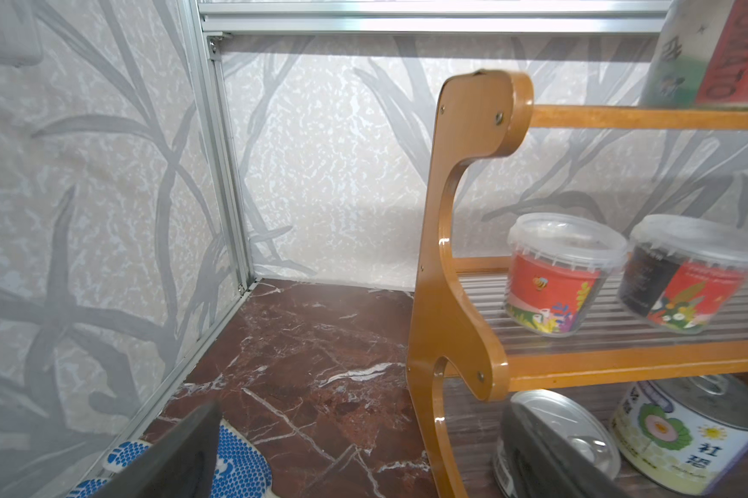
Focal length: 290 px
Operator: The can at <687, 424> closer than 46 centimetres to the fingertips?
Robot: Yes
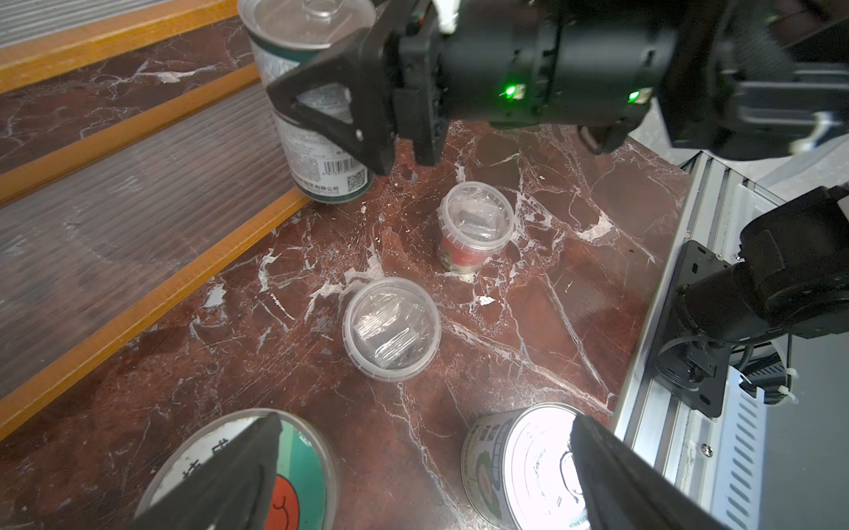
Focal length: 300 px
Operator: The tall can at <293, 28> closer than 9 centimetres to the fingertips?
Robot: No
